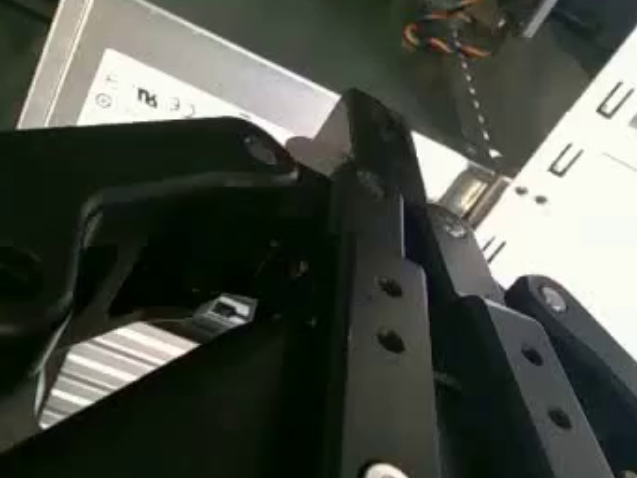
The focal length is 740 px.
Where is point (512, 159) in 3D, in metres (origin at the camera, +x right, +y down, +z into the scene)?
(0.060, -0.025, 0.225)

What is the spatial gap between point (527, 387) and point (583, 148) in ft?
0.457

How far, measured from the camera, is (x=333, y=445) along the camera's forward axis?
2.60 inches

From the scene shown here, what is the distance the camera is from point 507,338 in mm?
92

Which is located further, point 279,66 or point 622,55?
point 279,66

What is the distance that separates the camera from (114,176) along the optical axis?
0.091 meters

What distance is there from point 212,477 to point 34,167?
0.136 feet

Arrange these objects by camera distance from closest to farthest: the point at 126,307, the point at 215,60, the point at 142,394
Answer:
the point at 142,394 < the point at 126,307 < the point at 215,60

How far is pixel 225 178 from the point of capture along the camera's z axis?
0.100 meters

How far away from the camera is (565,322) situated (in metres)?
0.108

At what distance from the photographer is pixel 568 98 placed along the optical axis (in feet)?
0.671

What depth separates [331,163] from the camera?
12.6 centimetres

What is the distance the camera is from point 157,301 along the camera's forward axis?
0.342 ft

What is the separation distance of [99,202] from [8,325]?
22 millimetres

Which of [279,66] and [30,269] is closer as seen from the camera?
[30,269]

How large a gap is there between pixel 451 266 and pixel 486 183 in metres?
0.127

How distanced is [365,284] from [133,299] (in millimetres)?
33

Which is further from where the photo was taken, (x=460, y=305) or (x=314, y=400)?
(x=460, y=305)

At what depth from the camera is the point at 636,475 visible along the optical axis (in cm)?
9.3

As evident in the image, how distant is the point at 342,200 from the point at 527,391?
0.039 metres

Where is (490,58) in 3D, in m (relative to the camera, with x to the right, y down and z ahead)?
(0.067, -0.070, 0.279)

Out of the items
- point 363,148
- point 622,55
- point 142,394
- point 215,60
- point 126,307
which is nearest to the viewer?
point 142,394

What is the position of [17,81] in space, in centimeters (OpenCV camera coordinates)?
(-12.6, -6.7, 30.8)
